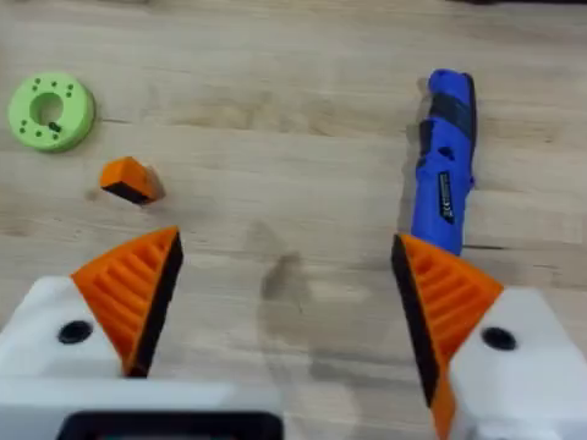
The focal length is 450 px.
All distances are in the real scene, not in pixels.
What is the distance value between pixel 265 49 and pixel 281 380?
0.351 m

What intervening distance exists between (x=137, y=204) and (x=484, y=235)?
13.95 inches

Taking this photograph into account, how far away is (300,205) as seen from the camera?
46.4 centimetres

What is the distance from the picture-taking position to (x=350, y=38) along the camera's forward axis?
49.0 cm

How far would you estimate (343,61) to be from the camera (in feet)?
1.595

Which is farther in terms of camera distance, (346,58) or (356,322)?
(346,58)

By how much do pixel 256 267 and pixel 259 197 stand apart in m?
0.073

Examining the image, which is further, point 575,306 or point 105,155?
point 105,155

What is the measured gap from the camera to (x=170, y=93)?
487 millimetres

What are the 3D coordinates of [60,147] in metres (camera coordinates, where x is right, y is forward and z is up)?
(-0.250, 0.469, 0.078)

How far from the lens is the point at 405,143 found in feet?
1.544

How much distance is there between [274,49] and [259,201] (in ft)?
0.561

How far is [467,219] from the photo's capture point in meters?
0.457

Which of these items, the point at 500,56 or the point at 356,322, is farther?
the point at 500,56

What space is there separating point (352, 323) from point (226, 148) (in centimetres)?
22.3

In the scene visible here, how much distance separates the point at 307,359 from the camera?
1.451 ft

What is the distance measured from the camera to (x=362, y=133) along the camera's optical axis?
47.4 cm

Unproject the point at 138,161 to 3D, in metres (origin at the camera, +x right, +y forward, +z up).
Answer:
(-0.168, 0.477, 0.063)

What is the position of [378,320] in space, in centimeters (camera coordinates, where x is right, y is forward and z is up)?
(8.3, 44.5, -9.9)

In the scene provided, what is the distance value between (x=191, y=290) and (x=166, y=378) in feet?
0.295

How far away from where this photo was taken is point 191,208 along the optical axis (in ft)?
1.534
